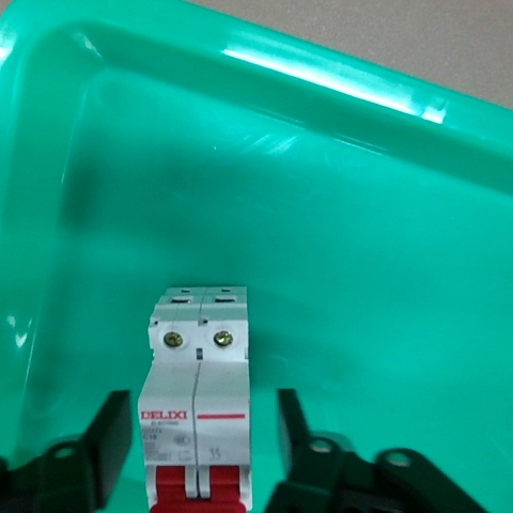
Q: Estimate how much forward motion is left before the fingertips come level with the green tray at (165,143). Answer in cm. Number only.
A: 1.9
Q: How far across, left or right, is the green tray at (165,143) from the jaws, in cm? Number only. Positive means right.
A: -1.6
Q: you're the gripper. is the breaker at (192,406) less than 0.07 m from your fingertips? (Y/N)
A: Y
